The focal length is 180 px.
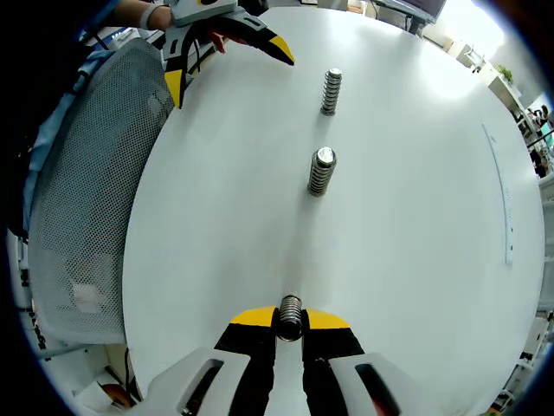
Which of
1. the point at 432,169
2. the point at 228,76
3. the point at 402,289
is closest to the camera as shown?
the point at 402,289

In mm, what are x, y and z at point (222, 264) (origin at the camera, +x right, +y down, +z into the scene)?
(-55, 40, 154)

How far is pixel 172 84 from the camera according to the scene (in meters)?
0.124

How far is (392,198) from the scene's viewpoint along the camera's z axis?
158 mm

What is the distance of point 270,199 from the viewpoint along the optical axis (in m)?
0.163

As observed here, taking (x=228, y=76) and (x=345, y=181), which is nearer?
(x=345, y=181)

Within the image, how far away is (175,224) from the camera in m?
0.164

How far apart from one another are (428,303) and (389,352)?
64mm

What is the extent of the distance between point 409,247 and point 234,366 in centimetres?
17.4

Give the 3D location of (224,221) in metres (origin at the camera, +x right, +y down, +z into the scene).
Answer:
(-0.055, 0.001, 0.161)

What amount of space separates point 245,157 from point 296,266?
11.5cm

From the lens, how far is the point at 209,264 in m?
0.155

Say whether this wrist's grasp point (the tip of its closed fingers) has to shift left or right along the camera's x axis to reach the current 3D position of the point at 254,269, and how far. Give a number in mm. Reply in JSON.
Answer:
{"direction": "left", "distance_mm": 30}

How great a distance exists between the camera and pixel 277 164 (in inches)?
6.66

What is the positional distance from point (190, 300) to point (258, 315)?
3.90 inches

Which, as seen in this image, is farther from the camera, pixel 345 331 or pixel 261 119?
pixel 261 119

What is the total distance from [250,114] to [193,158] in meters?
0.081

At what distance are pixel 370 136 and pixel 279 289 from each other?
0.597 ft

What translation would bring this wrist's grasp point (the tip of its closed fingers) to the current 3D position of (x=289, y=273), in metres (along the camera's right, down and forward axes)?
(0.000, -0.017, 0.025)

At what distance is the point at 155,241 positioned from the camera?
6.36 inches

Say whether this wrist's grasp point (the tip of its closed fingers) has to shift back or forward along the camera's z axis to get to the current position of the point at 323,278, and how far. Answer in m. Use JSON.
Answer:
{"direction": "forward", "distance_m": 0.023}

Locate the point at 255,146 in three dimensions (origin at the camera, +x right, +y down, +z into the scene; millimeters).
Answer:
(-29, -75, 174)

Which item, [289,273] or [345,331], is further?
[289,273]

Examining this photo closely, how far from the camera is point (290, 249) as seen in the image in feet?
0.506

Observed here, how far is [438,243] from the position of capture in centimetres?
14.6

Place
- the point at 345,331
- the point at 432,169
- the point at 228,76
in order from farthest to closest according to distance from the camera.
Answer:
the point at 228,76 → the point at 432,169 → the point at 345,331

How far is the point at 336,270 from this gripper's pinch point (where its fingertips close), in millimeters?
50
